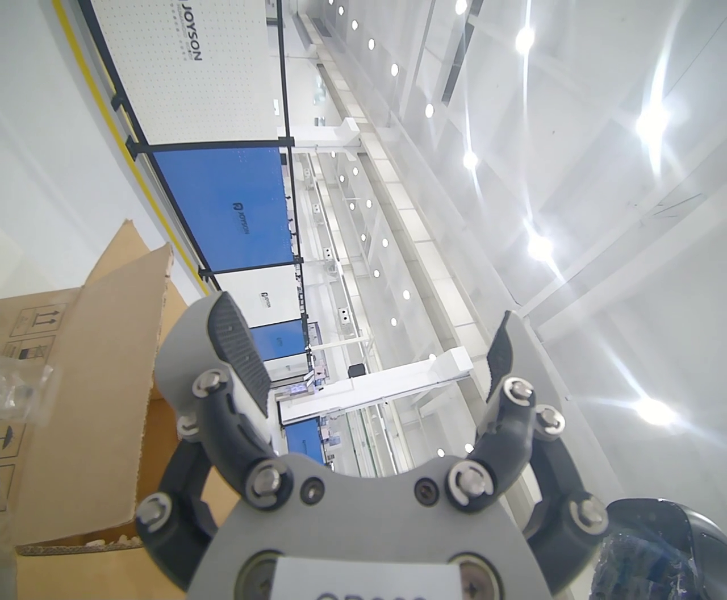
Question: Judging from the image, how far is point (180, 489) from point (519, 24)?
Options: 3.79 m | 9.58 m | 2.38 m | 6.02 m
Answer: 6.02 m

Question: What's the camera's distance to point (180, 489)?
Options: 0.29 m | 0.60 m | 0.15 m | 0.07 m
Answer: 0.07 m

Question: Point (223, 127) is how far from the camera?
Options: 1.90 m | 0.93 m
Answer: 1.90 m

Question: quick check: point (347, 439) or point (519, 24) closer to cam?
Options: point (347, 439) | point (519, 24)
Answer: point (519, 24)

